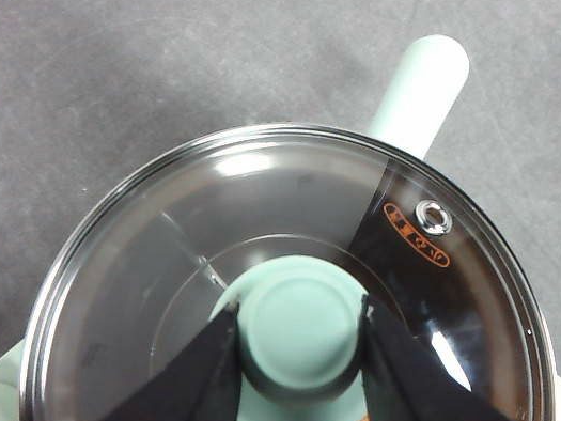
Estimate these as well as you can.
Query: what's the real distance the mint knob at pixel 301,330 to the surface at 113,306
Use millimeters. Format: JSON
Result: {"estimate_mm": 85}
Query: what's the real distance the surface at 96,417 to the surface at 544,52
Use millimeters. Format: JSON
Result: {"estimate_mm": 385}
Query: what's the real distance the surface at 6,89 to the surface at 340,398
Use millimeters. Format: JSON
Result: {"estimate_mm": 331}
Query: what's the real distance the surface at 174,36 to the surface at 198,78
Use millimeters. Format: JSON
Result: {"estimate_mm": 41}
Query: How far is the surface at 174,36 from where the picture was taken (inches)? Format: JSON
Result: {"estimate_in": 14.3}
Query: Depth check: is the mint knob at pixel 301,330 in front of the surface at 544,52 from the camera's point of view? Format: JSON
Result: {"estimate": true}
